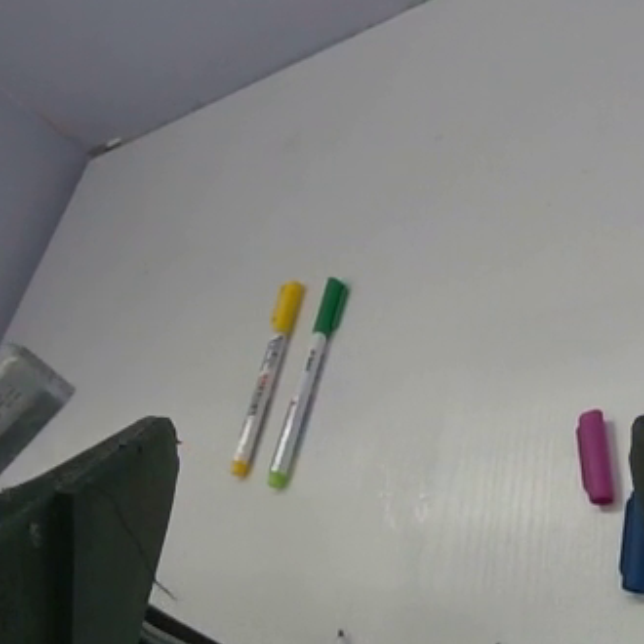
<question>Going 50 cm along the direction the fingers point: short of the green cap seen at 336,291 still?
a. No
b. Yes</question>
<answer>a.</answer>
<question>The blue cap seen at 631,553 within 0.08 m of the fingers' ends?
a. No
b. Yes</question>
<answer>a.</answer>
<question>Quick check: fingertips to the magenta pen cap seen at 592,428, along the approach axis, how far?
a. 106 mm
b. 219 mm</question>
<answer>a.</answer>
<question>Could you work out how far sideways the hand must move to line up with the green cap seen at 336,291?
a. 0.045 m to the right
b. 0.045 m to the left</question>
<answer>b.</answer>
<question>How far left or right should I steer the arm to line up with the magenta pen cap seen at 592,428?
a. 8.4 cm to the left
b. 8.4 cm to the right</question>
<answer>b.</answer>
